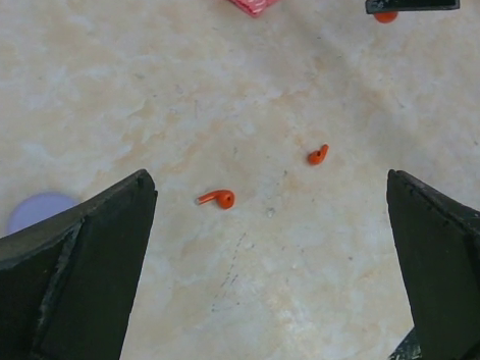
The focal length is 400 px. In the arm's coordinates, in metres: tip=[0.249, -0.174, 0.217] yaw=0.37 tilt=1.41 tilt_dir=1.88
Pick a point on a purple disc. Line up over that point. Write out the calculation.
Purple disc: at (34, 210)
Spot straight below the gripper: (184, 275)
Error right in the image ≈ -0.113 m
Error up in the image ≈ 0.031 m
Image right, in the arm's axes = (cos(yaw), sin(yaw)) = (cos(0.37), sin(0.37)) = (0.932, 0.362)
Image up, in the arm's axes = (-sin(yaw), cos(yaw)) = (-0.362, 0.932)
Move = error right · image right + error up · image up = -0.113 · (0.932, 0.362) + 0.031 · (-0.362, 0.932) = (-0.117, -0.012) m
Goal = tip + move = (0.249, -0.174) + (-0.117, -0.012) = (0.132, -0.186) m
Length of the move = √((-0.117)² + (-0.012)²) = 0.118 m
Lined up to begin with (within 0.02 m)? 0.118 ≥ 0.02, so no
